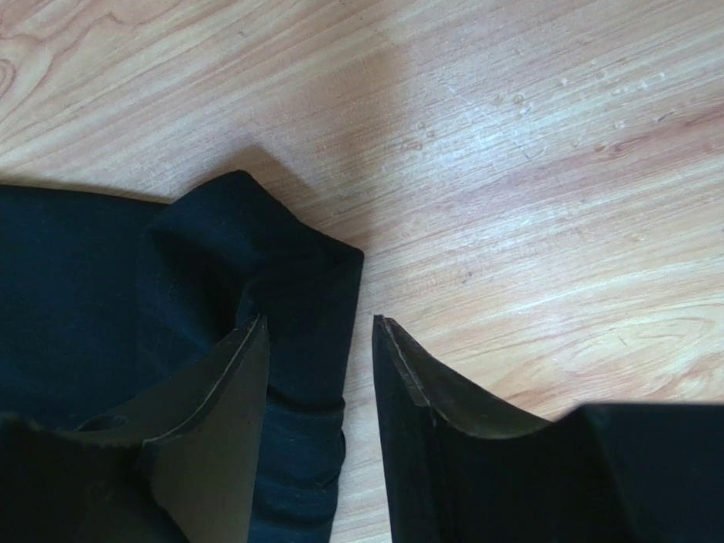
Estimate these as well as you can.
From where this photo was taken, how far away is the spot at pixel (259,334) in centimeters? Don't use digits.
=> thirteen centimetres
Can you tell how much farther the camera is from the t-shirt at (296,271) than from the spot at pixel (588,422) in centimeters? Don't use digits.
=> fourteen centimetres
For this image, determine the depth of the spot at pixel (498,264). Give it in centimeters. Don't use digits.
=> nineteen centimetres
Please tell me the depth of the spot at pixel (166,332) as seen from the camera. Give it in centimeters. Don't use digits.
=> twenty centimetres
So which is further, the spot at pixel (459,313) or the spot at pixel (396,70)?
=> the spot at pixel (459,313)
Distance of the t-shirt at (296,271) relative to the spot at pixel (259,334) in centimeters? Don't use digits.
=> five centimetres
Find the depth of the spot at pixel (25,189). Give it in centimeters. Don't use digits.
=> eighteen centimetres
